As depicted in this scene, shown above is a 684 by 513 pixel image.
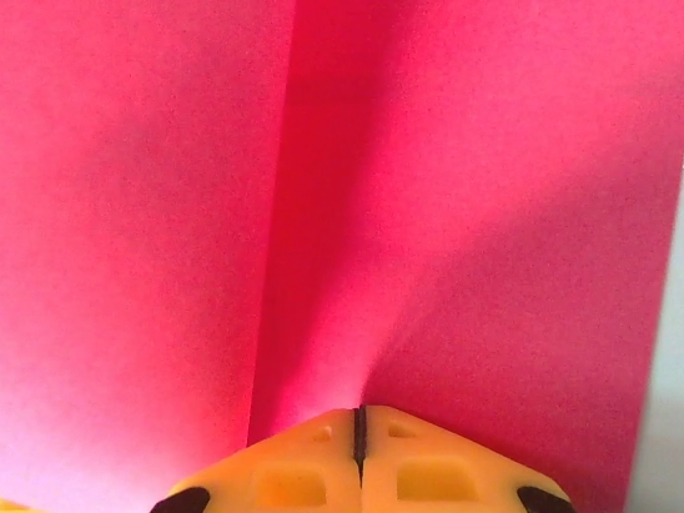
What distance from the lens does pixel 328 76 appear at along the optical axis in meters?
0.084

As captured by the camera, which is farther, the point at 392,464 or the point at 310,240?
the point at 310,240

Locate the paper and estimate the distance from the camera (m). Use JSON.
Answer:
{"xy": [451, 199], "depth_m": 0.076}

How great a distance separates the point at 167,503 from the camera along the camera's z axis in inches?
2.42

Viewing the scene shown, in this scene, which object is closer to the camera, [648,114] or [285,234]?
[648,114]

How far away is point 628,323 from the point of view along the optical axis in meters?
0.065

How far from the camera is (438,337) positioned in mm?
80

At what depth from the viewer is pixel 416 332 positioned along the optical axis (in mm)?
82

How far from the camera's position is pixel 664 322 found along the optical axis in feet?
0.210

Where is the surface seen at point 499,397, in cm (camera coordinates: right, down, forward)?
(2.4, 2.2, 7.6)

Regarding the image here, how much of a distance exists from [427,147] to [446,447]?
1.80 inches

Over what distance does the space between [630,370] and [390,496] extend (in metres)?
0.037

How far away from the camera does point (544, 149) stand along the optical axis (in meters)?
0.068

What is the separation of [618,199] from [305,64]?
55 mm

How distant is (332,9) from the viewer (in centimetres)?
8.2

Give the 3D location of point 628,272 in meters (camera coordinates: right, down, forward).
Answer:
(0.038, 0.002, 0.065)
